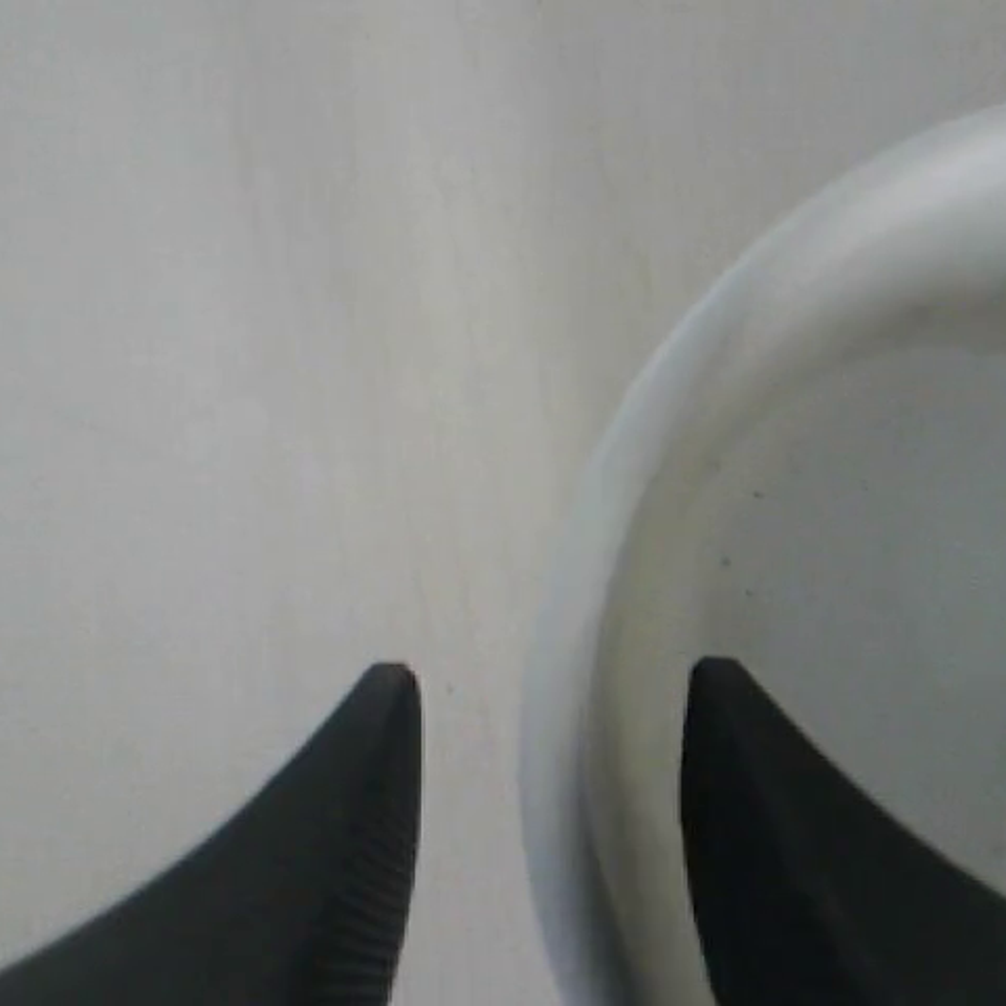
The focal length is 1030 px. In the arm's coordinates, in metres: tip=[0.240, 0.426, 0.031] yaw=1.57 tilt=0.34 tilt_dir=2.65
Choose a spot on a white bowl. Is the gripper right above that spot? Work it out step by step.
White bowl: at (902, 566)
Spot straight below the gripper: (521, 671)
Error right in the picture ≈ 0.057 m
Error up in the picture ≈ 0.016 m
Picture right, in the arm's axes = (cos(yaw), sin(yaw)) = (cos(1.57), sin(1.57)) = (0.001, 1.000)
Picture up, in the arm's axes = (-sin(yaw), cos(yaw)) = (-1.000, 0.001)
Move = error right · picture right + error up · picture up = 0.057 · (0.001, 1.000) + 0.016 · (-1.000, 0.001) = (-0.016, 0.057) m
Target = tip + move = (0.240, 0.426) + (-0.016, 0.057) = (0.224, 0.483) m
Length of the move = √((-0.016)² + 0.057²) = 0.059 m
Lined up (within 0.02 m)? 0.059 ≥ 0.02, so no
